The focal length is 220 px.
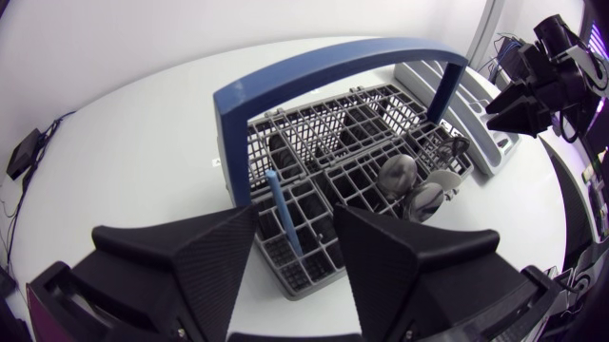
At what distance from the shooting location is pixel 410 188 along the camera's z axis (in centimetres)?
14.3

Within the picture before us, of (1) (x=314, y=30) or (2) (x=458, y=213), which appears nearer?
(2) (x=458, y=213)

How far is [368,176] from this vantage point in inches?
6.36

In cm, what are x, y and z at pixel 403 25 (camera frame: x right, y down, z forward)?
(43.3, -51.9, 66.7)

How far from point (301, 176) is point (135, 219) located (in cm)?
26.5

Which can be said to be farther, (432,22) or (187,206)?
(432,22)

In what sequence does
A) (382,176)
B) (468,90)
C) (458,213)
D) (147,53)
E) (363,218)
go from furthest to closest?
(468,90) → (147,53) → (458,213) → (382,176) → (363,218)

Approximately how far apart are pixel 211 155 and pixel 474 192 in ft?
1.49

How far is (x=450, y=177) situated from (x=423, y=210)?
0.109ft

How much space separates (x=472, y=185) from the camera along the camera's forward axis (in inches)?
11.46

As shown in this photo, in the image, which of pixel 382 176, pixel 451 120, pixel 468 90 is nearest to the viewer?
pixel 382 176

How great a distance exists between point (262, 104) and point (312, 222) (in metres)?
0.09

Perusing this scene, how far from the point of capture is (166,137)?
13.33 inches

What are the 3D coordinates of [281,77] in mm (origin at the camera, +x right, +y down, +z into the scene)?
(-5, -30, 78)

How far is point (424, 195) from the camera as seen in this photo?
133mm

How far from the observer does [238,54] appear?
0.52 metres

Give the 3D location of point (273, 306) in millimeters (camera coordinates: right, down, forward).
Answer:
(-24, 167, 195)

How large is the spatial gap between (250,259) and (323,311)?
10.3 cm

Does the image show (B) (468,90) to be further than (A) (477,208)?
Yes

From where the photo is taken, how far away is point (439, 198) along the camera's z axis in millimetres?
129

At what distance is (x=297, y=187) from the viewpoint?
0.15 metres

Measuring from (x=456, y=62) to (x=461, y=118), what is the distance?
0.35 m

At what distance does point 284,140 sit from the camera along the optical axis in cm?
18.1
